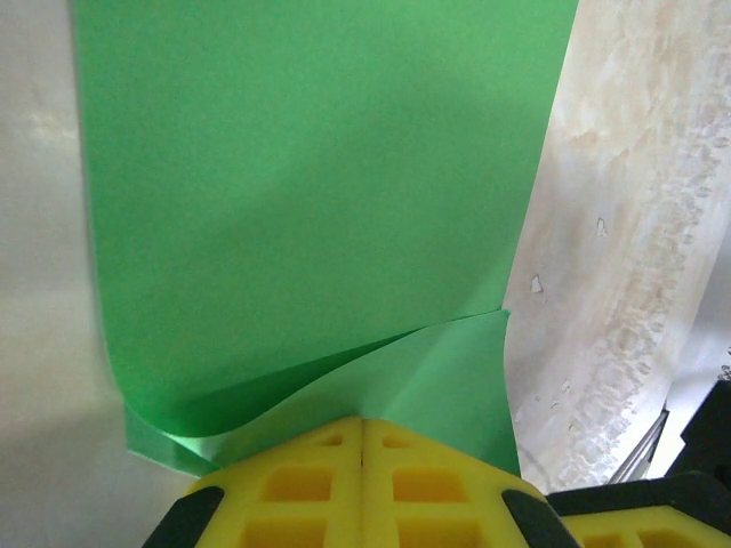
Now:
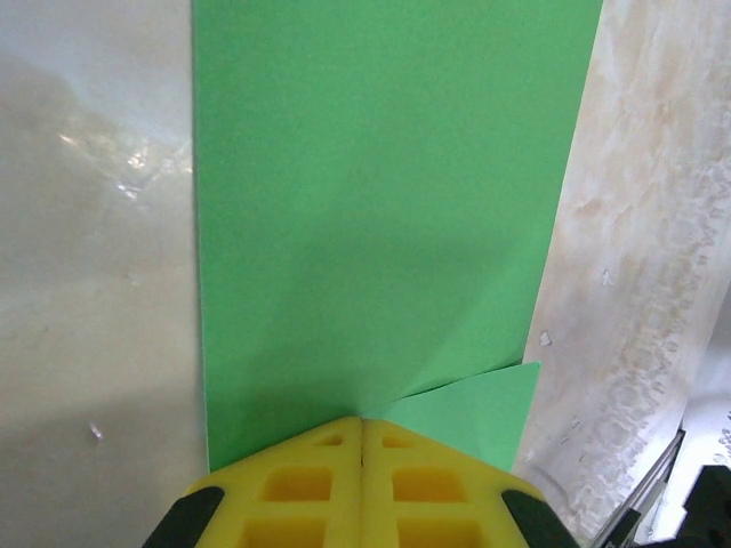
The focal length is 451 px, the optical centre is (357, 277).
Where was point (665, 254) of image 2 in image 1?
[658, 213]
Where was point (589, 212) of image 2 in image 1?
[585, 145]
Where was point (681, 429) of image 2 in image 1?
[665, 409]
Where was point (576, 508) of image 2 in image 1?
[564, 479]
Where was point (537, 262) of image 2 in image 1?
[529, 188]
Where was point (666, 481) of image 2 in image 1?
[650, 460]
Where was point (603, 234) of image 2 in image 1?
[598, 175]
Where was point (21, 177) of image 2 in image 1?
out of view
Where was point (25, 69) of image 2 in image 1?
out of view
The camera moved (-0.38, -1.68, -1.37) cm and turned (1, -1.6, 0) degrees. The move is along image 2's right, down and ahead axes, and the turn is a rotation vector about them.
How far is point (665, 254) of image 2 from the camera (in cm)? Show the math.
Same point in image 1: (658, 213)
Lens distortion: small
Without the rotation = (658, 213) rotated by (-1, 1.6, 0) degrees = (676, 220)
Disparity in y = 220 - 254 = -34 px
Pixels from centre = 220 - 277 = -57 px
Depth = (focal length * move down - pixels from centre * move ahead) / disparity = (451 * (-1.68) - (-57) * (-1.37)) / (-34) = (-757.68 - 78.09) / (-34) = -835.77 / (-34) = 24.6 cm
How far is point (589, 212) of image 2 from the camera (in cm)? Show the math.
Same point in image 1: (585, 145)
Lens distortion: small
Without the rotation = (585, 145) rotated by (-1, 1.6, 0) degrees = (600, 152)
Disparity in y = 152 - 212 = -60 px
Pixels from centre = 152 - 277 = -125 px
Depth = (focal length * move down - pixels from centre * move ahead) / disparity = (451 * (-1.68) - (-125) * (-1.37)) / (-60) = (-757.68 - 171.25) / (-60) = -928.93 / (-60) = 15.5 cm
